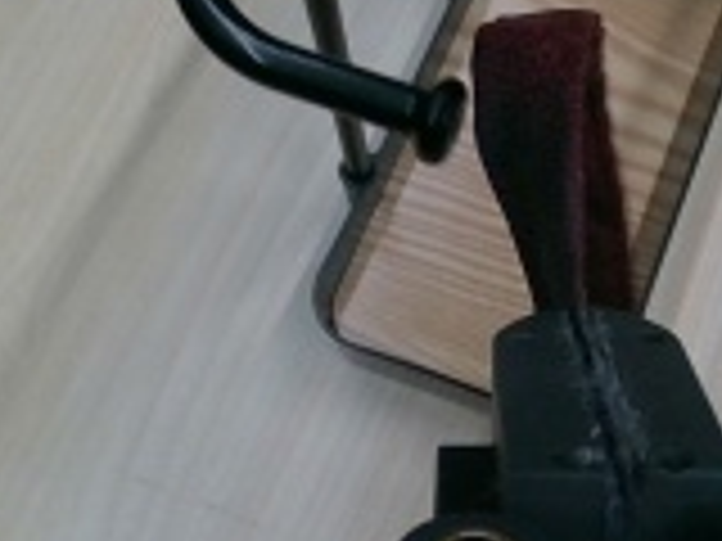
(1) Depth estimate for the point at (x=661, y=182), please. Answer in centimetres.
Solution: 32.5 centimetres or so.
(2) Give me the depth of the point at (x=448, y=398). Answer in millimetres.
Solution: 318 millimetres from the camera.
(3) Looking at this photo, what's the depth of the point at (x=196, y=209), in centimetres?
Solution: Around 35.6 centimetres.
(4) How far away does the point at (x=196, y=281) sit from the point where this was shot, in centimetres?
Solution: Maybe 34.6 centimetres.
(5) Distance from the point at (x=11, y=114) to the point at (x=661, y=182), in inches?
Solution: roughly 9.3 inches
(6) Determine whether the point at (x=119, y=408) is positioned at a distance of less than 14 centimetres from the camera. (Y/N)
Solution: N
